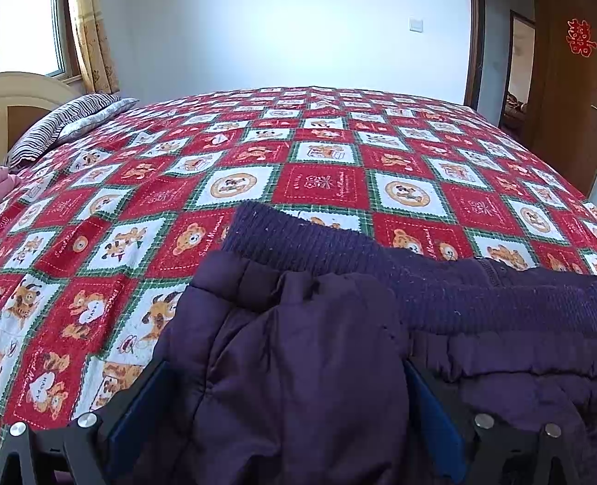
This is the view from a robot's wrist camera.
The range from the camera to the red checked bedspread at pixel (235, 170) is 34 centimetres.
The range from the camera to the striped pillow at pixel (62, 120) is 78 centimetres.
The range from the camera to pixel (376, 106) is 73 centimetres.
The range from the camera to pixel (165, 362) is 9 centimetres.
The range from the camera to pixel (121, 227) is 27 centimetres.
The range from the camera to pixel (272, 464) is 7 centimetres.
